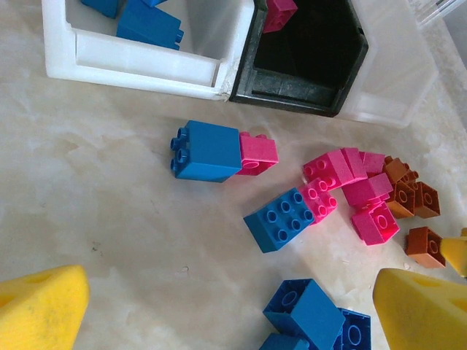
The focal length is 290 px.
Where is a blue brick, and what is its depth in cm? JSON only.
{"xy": [274, 225], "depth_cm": 21.3}
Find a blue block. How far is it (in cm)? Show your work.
Location: (206, 149)
Endpoints: (170, 148), (240, 154)
Size in the image = sqrt((240 - 170)^2 + (154 - 148)^2) = 70 px
Actual size: about 5.0 cm
Distance from the camera = focal length * actual size / size in the image = 290 * 5.0 / 70 = 20.7 cm
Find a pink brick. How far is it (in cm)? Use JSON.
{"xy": [258, 149], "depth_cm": 21.3}
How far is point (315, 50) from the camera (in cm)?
29.1
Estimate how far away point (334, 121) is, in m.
0.323
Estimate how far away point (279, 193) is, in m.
0.251
